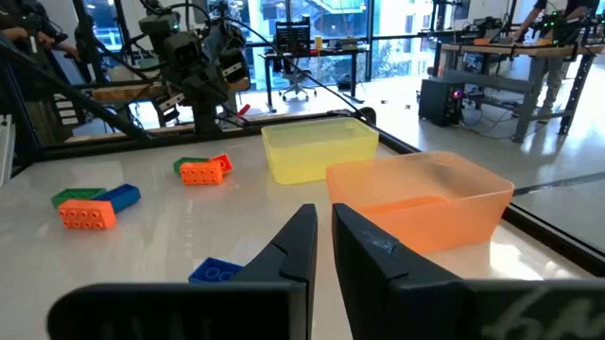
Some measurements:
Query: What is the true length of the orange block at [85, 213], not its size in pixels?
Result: Roughly 7.1 cm at its longest.
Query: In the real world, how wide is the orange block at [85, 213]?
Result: Around 3.6 cm, I'd say.
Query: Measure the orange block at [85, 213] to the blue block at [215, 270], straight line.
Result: Straight line: 21.7 cm.
